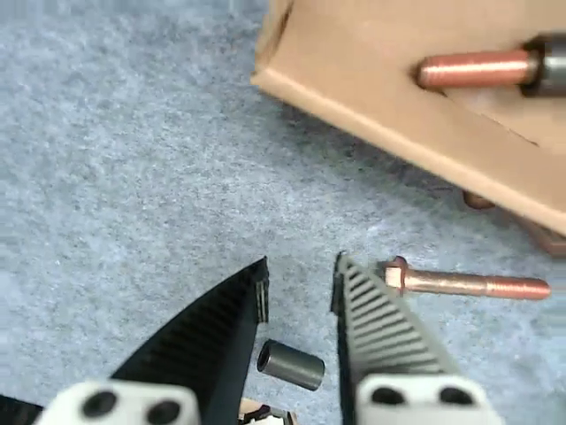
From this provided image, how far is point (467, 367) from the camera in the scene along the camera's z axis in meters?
0.218

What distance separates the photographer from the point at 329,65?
9.6 centimetres

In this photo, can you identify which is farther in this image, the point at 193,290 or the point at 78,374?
the point at 78,374

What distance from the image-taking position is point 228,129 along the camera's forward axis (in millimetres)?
145

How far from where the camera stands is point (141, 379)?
0.265 ft

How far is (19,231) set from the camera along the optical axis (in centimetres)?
18.8

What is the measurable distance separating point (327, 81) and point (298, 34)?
0.020 metres

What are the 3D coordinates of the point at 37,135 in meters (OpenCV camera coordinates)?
(-0.094, -0.029, 0.155)

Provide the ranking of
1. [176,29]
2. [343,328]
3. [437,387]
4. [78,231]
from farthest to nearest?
[78,231] > [176,29] > [343,328] > [437,387]

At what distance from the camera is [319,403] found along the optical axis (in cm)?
25.5

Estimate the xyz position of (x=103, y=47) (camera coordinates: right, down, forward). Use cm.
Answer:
(-5.9, -5.4, 13.1)

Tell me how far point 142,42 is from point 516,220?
149 millimetres

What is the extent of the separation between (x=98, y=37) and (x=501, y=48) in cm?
12.4

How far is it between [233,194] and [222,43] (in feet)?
0.192

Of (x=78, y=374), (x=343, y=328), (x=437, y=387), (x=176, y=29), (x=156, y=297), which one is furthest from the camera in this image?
(x=78, y=374)

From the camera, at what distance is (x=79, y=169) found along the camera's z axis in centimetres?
16.2

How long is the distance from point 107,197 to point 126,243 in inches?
1.02

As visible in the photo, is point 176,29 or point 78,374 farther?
point 78,374

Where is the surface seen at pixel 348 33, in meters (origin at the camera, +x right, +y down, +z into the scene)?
(0.020, -0.053, 0.119)

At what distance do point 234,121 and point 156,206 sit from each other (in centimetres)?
5.5

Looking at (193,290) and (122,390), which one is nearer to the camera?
(122,390)

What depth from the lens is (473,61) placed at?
0.367 feet

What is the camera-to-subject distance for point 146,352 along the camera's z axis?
0.293ft
